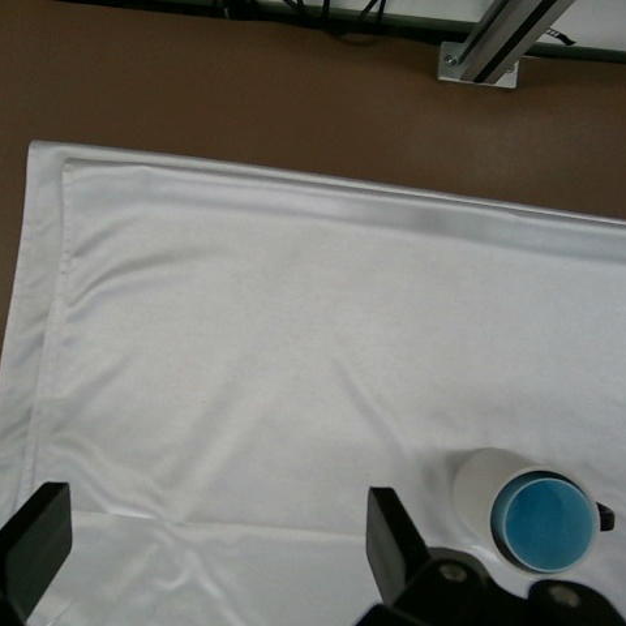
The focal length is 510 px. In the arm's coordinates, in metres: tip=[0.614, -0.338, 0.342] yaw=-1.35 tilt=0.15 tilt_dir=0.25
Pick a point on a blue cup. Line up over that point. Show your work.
Blue cup: at (544, 521)
Going straight down, the gripper lands at: (244, 401)
Offset right in the picture ≈ 0.265 m
Offset up in the picture ≈ -0.103 m
Picture right, in the arm's axes = (cos(yaw), sin(yaw)) = (cos(-1.35), sin(-1.35)) = (0.219, -0.976)
Picture up, in the arm's axes = (-sin(yaw), cos(yaw)) = (0.976, 0.219)
Move = offset right * picture right + offset up * picture up = 0.265 * (0.219, -0.976) + (-0.103) * (0.976, 0.219) = (-0.042, -0.281) m
Goal = tip + move = (0.614, -0.338) + (-0.042, -0.281) = (0.572, -0.619) m
Distance to move = sqrt((-0.042)^2 + (-0.281)^2) = 0.284 m
Lined up to begin with (within 0.02 m)? 0.284 >= 0.02, so no
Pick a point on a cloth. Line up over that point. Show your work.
Cloth: at (243, 346)
Going straight down, the gripper lands at: (244, 401)
Offset right in the picture ≈ 0.000 m
Offset up in the picture ≈ 0.055 m
Picture right, in the arm's axes = (cos(yaw), sin(yaw)) = (cos(-1.35), sin(-1.35)) = (0.219, -0.976)
Picture up, in the arm's axes = (-sin(yaw), cos(yaw)) = (0.976, 0.219)
Move = offset right * picture right + offset up * picture up = 0.000 * (0.219, -0.976) + 0.055 * (0.976, 0.219) = (0.054, 0.012) m
Goal = tip + move = (0.614, -0.338) + (0.054, 0.012) = (0.668, -0.326) m
Distance to move = sqrt(0.054^2 + 0.012^2) = 0.055 m
Lined up to begin with (within 0.02 m)? 0.055 >= 0.02, so no
